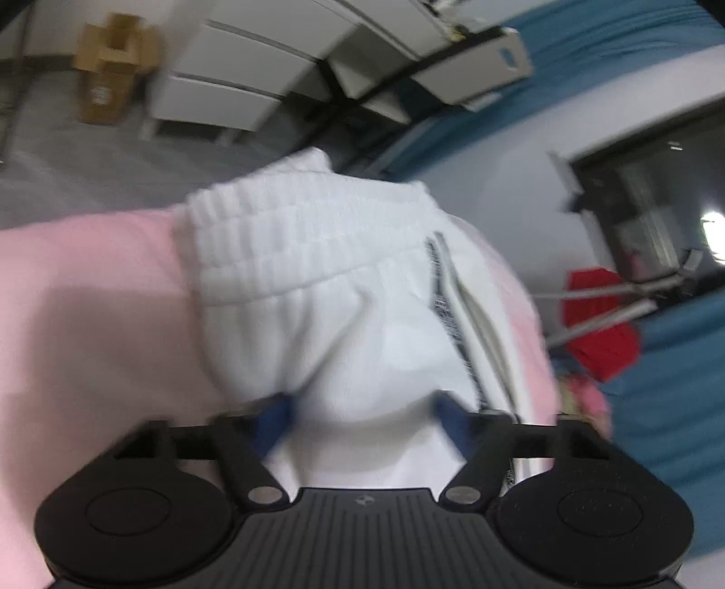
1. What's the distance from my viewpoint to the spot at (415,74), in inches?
35.5 in
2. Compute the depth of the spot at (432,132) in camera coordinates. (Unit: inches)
66.9 in
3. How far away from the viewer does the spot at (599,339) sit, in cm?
107.4 cm
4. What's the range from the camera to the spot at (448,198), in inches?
70.4 in
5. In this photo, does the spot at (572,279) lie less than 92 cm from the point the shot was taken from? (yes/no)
No
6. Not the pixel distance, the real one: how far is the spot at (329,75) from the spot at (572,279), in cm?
124.2 cm
